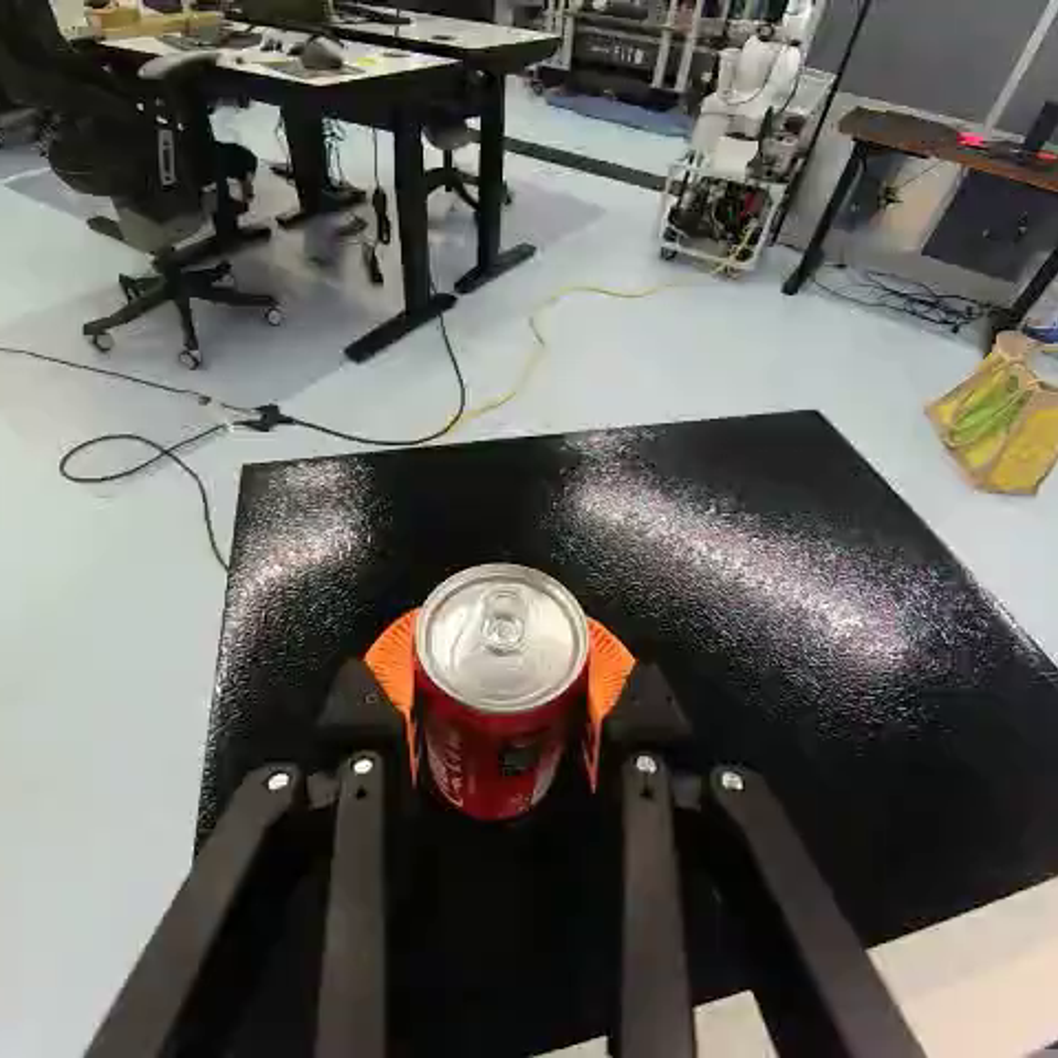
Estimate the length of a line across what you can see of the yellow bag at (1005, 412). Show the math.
Physical size ≈ 38.9 cm
Edge pixels: (970, 377), (1054, 461)
Size in pixels = √((1054 - 970)² + (461 - 377)²) = 119 px
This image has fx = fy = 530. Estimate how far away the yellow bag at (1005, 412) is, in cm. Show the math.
Distance = focal length × physical size / size in pixels = 530 × 38.9 / 119 = 173.3 cm
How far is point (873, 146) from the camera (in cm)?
216.8
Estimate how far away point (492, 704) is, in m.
0.16
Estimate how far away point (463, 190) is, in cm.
279.8
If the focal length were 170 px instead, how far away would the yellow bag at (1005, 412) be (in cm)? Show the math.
Distance = focal length × physical size / size in pixels = 170 × 38.9 / 119 = 55.6 cm
